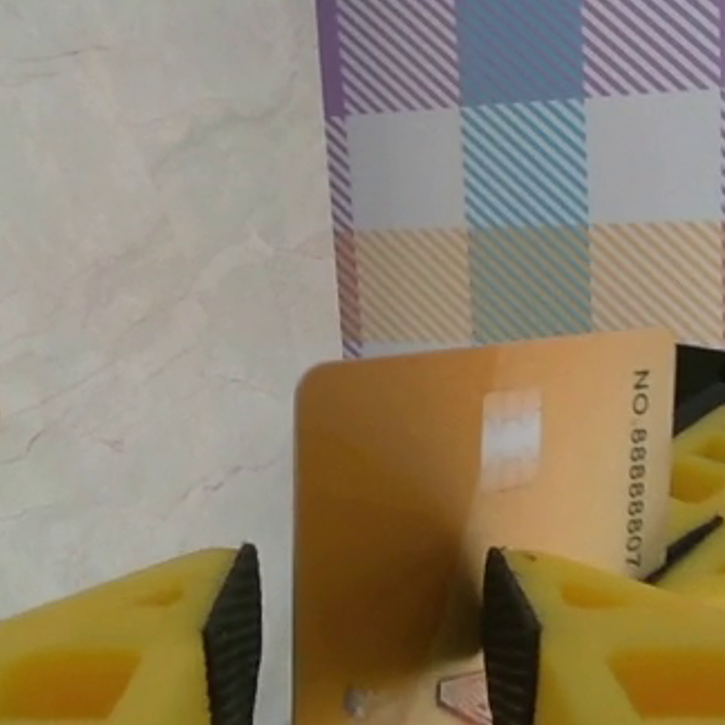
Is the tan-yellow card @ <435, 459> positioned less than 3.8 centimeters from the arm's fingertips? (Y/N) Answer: Y
